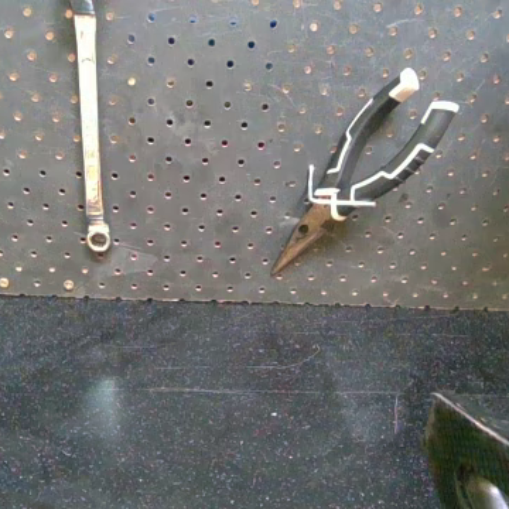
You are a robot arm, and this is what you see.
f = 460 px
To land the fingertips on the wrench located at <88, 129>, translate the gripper 3.4 in to the left, 0.5 in up and 9.6 in forward.
